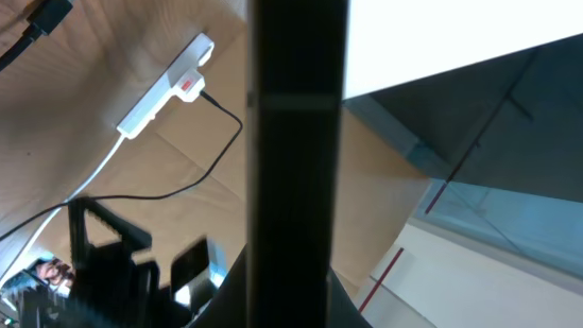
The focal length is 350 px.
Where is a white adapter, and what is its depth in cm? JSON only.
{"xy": [181, 83], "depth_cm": 54.8}
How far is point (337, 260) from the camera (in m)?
1.062
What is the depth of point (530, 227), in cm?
238.3
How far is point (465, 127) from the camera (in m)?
2.270
